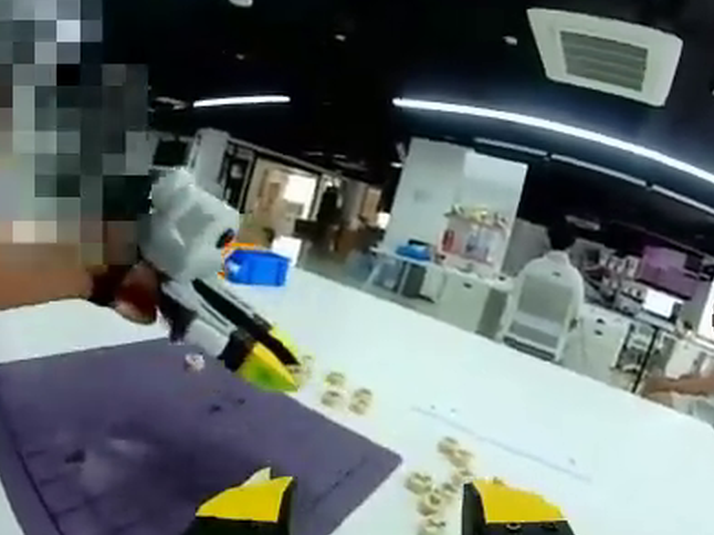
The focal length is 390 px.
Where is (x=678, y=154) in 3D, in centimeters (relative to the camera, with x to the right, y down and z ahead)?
(314.1, -123.6, 271.0)

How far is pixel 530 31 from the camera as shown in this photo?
6.894 ft

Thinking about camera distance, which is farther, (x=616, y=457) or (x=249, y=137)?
(x=249, y=137)

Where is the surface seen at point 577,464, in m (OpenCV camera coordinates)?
(0.315, 0.277, 0.430)

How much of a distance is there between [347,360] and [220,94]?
5.407m

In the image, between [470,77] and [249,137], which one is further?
[249,137]

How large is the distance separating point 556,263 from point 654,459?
2.290 meters

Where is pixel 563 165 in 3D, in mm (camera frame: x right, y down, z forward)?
(2933, -1543, 4851)

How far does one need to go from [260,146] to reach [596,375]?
4.839 metres

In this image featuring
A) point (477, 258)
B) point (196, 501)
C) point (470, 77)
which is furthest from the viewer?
point (477, 258)

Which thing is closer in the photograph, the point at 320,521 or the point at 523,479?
the point at 320,521

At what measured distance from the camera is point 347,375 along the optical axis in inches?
23.30

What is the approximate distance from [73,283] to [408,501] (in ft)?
1.212

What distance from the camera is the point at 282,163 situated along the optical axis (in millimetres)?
5146

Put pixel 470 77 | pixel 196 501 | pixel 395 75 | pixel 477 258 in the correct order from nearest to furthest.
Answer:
1. pixel 196 501
2. pixel 470 77
3. pixel 395 75
4. pixel 477 258

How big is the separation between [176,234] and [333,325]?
59.9 centimetres

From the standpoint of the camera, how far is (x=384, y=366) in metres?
0.672

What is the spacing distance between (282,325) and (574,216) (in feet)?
17.110

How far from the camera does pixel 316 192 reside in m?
5.212

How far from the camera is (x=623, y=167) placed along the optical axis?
3.964 meters

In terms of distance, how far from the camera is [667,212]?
4238mm

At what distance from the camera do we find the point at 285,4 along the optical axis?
2.603 meters

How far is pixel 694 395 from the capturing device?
143.4 cm
